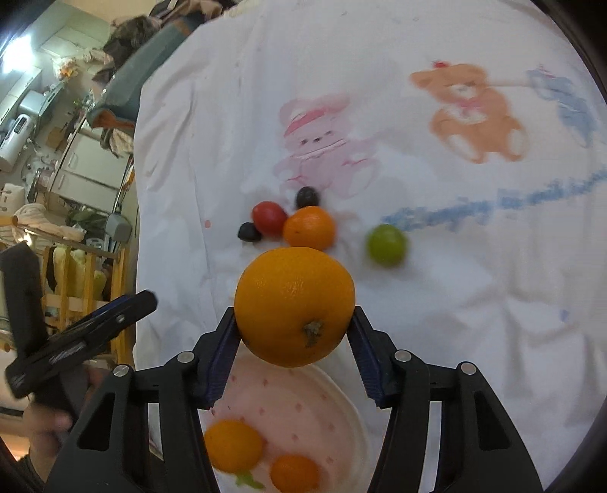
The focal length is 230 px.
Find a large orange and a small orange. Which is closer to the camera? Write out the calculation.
Large orange: at (294, 302), depth ~ 9.2 cm
Small orange: at (310, 226), depth ~ 18.4 cm
Depths: 9.2 < 18.4
Closer: large orange
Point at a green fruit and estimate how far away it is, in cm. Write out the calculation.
Pixel: (386, 242)
Endpoints: (376, 262), (398, 228)
Span in the image = sqrt((398 - 376)**2 + (262 - 228)**2) = 40 px
Actual span ~ 2.9 cm
Distance = focal length * actual span / span in the image = 230 * 2.9 / 40 = 16.7 cm
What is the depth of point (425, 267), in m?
0.154
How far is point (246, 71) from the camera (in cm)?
27.9
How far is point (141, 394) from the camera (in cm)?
5.7
